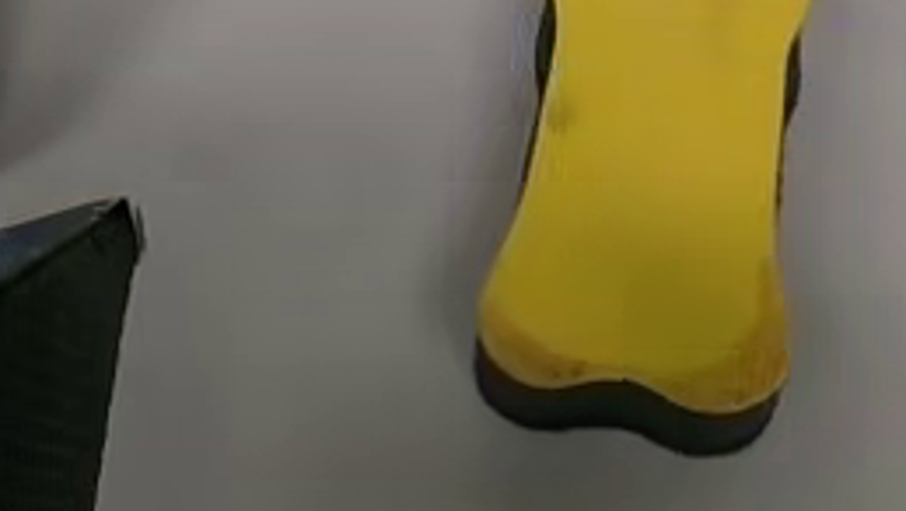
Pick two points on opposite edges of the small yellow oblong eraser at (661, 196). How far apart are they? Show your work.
Actual size ≈ 3.4 cm
Edge pixels: (521, 179), (782, 212)
Size in pixels = √((782 − 521)² + (212 − 179)²) = 263 px
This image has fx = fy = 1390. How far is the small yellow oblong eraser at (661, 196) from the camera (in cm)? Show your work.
Depth = focal length × actual size ÷ size in pixels = 1390 × 3.4 ÷ 263 = 18.0 cm
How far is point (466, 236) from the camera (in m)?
0.196
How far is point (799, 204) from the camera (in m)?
0.193
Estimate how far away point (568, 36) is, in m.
0.193
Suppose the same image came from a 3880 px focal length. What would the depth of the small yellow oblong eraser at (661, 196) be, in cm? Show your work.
Depth = focal length × actual size ÷ size in pixels = 3880 × 3.4 ÷ 263 = 50.2 cm
